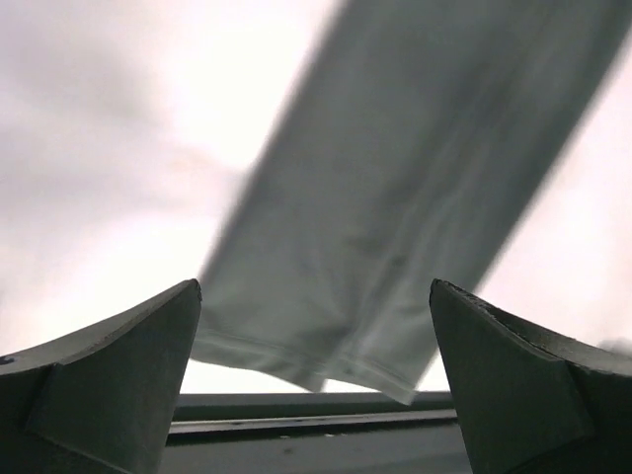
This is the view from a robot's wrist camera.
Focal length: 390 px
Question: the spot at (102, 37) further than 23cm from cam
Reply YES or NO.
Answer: NO.

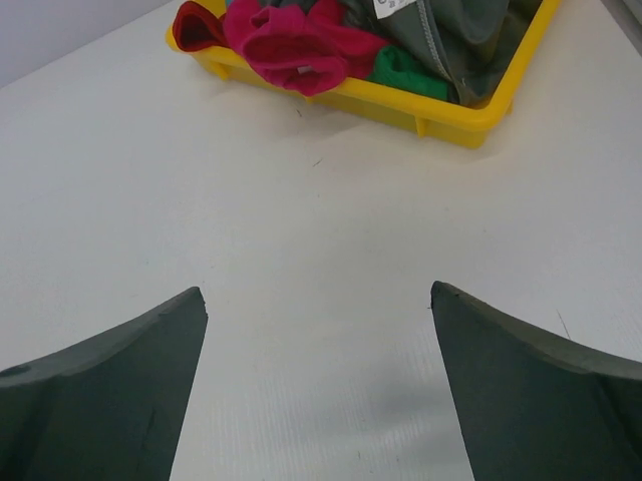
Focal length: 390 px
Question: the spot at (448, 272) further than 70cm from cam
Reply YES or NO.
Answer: NO.

